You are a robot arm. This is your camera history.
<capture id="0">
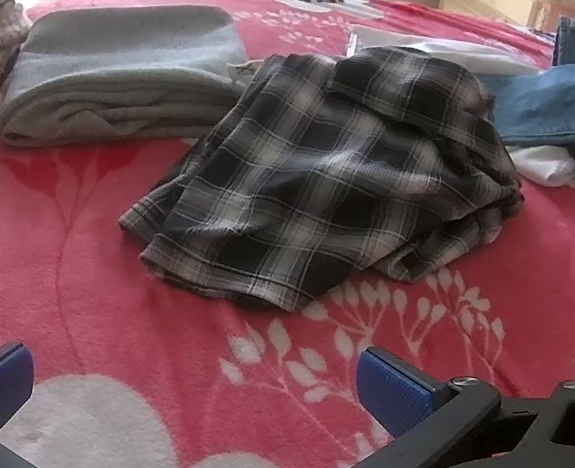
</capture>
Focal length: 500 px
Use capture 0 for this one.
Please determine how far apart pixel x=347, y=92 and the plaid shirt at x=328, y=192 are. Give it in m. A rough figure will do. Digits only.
0.10

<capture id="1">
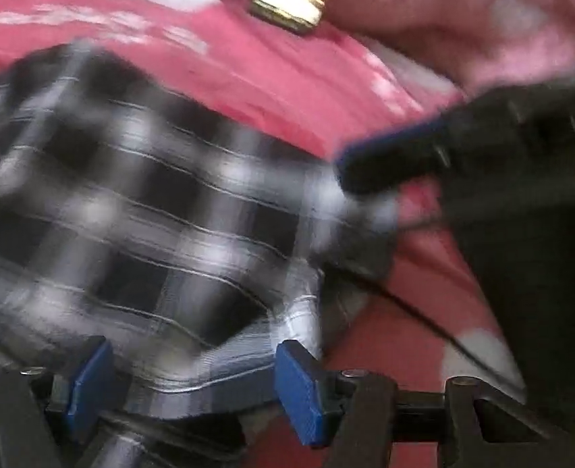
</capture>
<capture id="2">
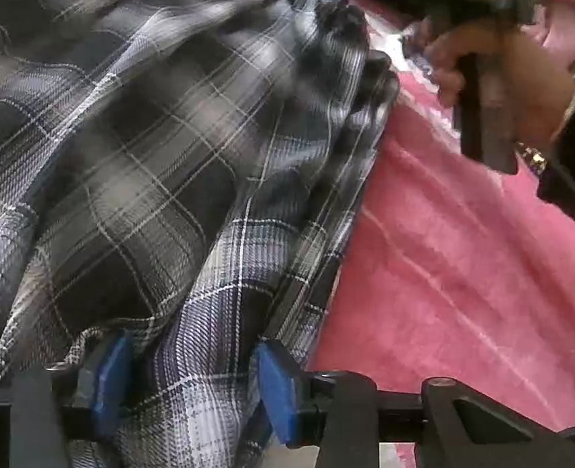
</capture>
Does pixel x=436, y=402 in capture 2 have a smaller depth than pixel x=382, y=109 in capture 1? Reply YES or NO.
YES

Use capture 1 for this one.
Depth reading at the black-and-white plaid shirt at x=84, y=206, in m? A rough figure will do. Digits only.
0.20

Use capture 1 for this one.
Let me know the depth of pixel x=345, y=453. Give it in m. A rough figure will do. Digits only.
0.07

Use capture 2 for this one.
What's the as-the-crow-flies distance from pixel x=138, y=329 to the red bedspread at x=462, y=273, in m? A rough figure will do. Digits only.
0.19

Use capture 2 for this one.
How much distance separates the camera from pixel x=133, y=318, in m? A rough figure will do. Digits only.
0.14

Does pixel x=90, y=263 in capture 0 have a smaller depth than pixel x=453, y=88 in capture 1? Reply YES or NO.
YES

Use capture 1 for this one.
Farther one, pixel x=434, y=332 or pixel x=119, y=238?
pixel x=434, y=332

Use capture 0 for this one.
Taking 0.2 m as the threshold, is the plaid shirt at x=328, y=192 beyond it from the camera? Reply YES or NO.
YES

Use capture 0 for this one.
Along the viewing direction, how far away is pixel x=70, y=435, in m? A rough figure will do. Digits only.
0.21

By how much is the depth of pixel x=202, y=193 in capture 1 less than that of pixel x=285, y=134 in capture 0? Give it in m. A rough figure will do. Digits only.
0.12

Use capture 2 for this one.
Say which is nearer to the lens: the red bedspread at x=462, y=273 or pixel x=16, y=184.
pixel x=16, y=184

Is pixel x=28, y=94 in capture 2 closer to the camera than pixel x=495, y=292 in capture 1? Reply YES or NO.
YES

